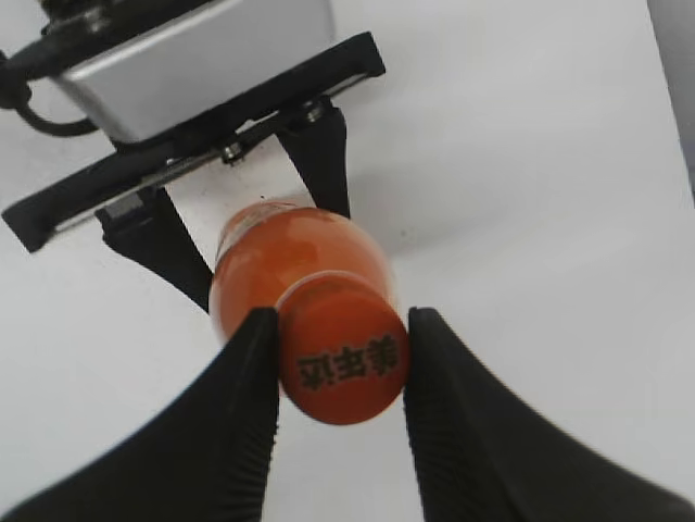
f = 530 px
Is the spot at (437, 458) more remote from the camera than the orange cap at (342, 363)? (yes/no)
no
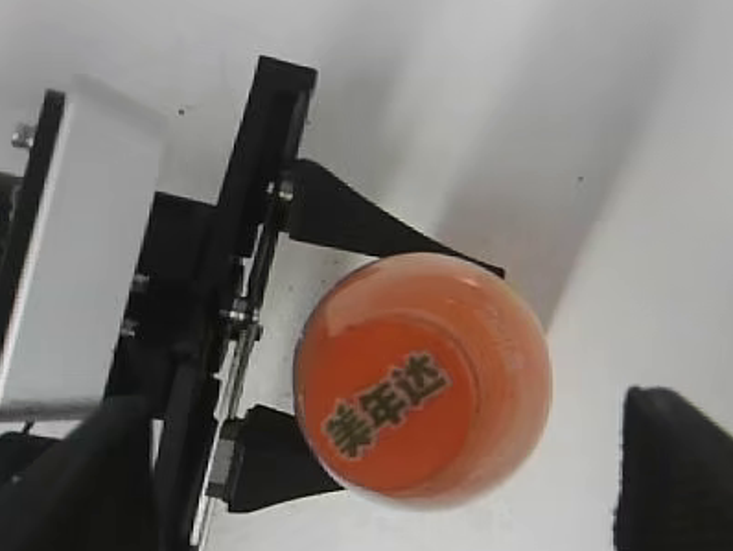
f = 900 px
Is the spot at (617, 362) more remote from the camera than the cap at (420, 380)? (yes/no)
yes
